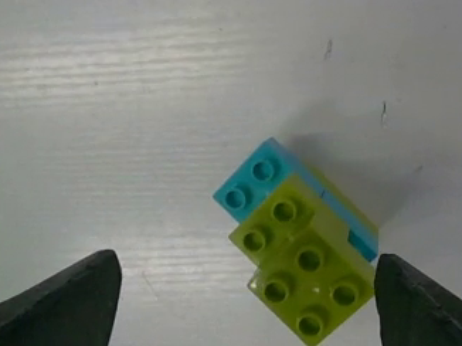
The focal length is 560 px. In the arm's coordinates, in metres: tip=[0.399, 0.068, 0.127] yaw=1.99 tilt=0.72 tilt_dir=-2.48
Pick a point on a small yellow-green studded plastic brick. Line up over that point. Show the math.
Small yellow-green studded plastic brick: pixel (315, 282)
Spot straight below the gripper: (281, 221)
Gap right in the image ≈ 0.015 m
Gap up in the image ≈ -0.015 m
Image right, in the arm's axes = (cos(yaw), sin(yaw)) = (cos(1.99), sin(1.99)) = (-0.407, 0.913)
Image up, in the arm's axes = (-sin(yaw), cos(yaw)) = (-0.913, -0.407)
Move = gap right × image right + gap up × image up = 0.015 × (-0.407, 0.913) + (-0.015) × (-0.913, -0.407) = (0.008, 0.020) m
Goal = tip + move = (0.399, 0.068) + (0.008, 0.020) = (0.407, 0.088) m
Length of the move = √(0.008² + 0.020²) = 0.022 m
Lined up before the move (within 0.02 m)? 0.022 ≥ 0.02, so no
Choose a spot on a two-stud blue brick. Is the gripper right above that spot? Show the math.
Two-stud blue brick: pixel (271, 163)
Spot straight below the gripper: (281, 221)
Gap right in the image ≈ -0.008 m
Gap up in the image ≈ 0.019 m
Image right, in the arm's axes = (cos(yaw), sin(yaw)) = (cos(1.99), sin(1.99)) = (-0.407, 0.913)
Image up, in the arm's axes = (-sin(yaw), cos(yaw)) = (-0.913, -0.407)
Move = gap right × image right + gap up × image up = -0.008 × (-0.407, 0.913) + 0.019 × (-0.913, -0.407) = (-0.014, -0.015) m
Goal = tip + move = (0.399, 0.068) + (-0.014, -0.015) = (0.385, 0.053) m
Length of the move = √((-0.014)² + (-0.015)²) = 0.021 m
Lined up (within 0.02 m)? 0.021 ≥ 0.02, so no
